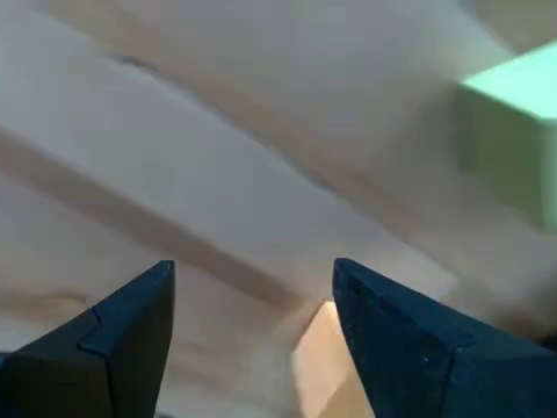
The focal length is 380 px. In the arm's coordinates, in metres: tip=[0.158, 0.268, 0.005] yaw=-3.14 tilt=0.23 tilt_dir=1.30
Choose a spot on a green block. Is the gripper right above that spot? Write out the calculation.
Green block: pixel (521, 99)
Where the gripper would land: (259, 246)
Error right in the image ≈ 0.051 m
Error up in the image ≈ 0.052 m
Image right, in the arm's axes = (cos(yaw), sin(yaw)) = (cos(-3.14), sin(-3.14)) = (-1.000, -0.002)
Image up, in the arm's axes = (-sin(yaw), cos(yaw)) = (0.002, -1.000)
Move = error right * image right + error up * image up = 0.051 * (-1.000, -0.002) + 0.052 * (0.002, -1.000) = (-0.051, -0.052) m
Goal = tip + move = (0.158, 0.268) + (-0.051, -0.052) = (0.107, 0.216) m
Distance to move = sqrt((-0.051)^2 + (-0.052)^2) = 0.073 m
Lined up (within 0.02 m)? 0.073 >= 0.02, so no
